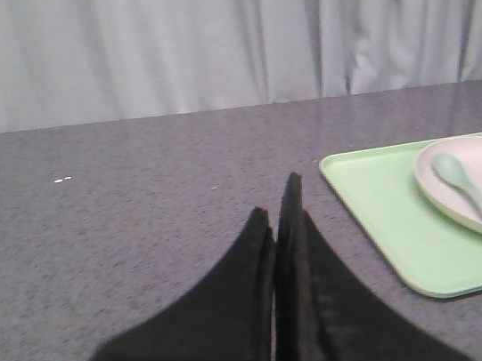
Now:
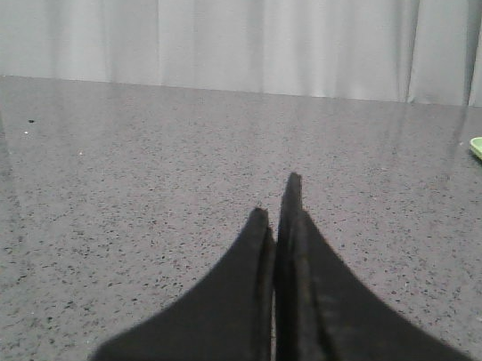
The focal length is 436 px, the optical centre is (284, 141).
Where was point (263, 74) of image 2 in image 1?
[118, 100]
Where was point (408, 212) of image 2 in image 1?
hidden
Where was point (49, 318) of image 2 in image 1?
out of view
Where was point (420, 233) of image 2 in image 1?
hidden
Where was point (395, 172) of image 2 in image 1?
hidden
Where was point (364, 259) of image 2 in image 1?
hidden
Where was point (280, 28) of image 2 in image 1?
[126, 53]
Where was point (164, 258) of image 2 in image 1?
out of view
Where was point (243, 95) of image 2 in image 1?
[102, 127]
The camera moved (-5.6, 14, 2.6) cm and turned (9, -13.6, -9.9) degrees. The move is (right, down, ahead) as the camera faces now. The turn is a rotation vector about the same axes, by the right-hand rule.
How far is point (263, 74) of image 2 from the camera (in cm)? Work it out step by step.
Match in image 1: (118, 100)
Lens distortion: small
With the camera's turn undone = (118, 100) rotated by (-9, 13.6, 9.9) degrees = (232, 151)
Parallax in y = 151 - 74 = 77 px
Pixels from centre = 151 - 141 = 10 px
Depth = (focal length * move down - pixels from centre * move ahead) / parallax = (436 * 14 - 10 * 2.6) / 77 = (6104 - 26) / 77 = 6078 / 77 = 78.9 cm
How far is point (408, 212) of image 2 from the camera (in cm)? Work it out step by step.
Match in image 1: hidden, so can't triangulate
Estimated depth: about 37.7 cm
